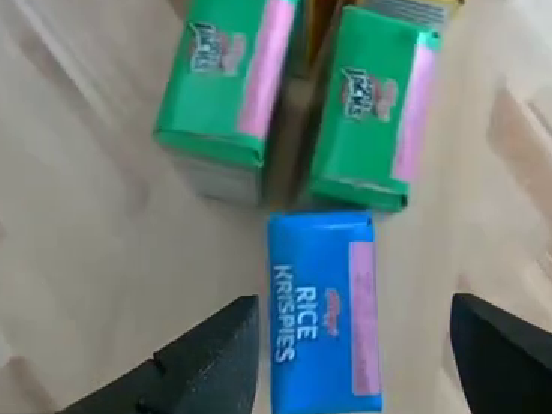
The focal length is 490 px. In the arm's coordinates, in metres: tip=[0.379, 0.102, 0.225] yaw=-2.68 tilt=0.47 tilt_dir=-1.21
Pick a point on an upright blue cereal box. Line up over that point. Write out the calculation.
Upright blue cereal box: at (324, 315)
Spot straight below the gripper: (338, 301)
Offset right in the image ≈ -0.004 m
Offset up in the image ≈ -0.004 m
Image right, in the arm's axes = (cos(yaw), sin(yaw)) = (cos(-2.68), sin(-2.68)) = (-0.895, -0.445)
Image up, in the arm's axes = (-sin(yaw), cos(yaw)) = (0.445, -0.895)
Move = offset right × image right + offset up × image up = -0.004 × (-0.895, -0.445) + (-0.004) × (0.445, -0.895) = (0.002, 0.005) m
Goal = tip + move = (0.379, 0.102) + (0.002, 0.005) = (0.381, 0.107) m
Length of the move = √(0.002² + 0.005²) = 0.005 m
Lined up to begin with (within 0.02 m)? 0.005 < 0.02, so yes
